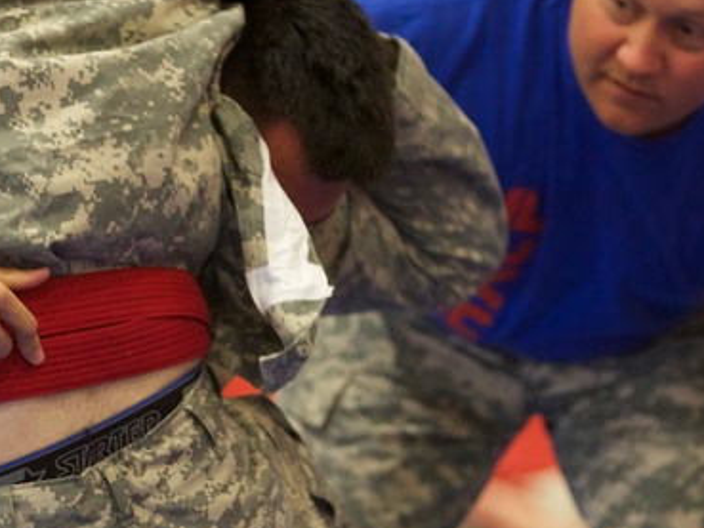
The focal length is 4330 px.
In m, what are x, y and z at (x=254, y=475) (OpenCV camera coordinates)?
(-0.09, 0.19, 3.98)

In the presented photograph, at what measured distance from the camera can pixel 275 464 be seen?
4.10 meters

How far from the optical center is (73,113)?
3737 mm

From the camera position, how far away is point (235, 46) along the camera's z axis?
4155 millimetres

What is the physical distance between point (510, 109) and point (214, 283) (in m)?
1.37

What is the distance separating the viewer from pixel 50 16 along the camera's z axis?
3837 millimetres

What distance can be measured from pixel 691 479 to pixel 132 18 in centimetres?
202

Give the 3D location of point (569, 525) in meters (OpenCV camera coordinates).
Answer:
(0.51, 0.62, 10.23)

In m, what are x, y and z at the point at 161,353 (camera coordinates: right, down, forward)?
(-0.17, 0.08, 3.89)

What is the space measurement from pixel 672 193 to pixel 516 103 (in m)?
0.24

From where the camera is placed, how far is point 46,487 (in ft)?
12.2

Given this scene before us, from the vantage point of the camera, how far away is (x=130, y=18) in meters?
3.90

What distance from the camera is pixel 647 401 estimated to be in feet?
19.2

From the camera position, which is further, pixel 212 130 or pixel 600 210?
pixel 600 210

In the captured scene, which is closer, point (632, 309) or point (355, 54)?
point (355, 54)

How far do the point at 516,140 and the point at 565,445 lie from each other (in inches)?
27.9

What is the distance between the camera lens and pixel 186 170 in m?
3.85

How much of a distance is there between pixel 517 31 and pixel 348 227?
1189 millimetres

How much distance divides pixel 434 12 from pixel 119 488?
75.8 inches

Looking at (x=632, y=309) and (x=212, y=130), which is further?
(x=632, y=309)

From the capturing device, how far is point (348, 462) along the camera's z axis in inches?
237
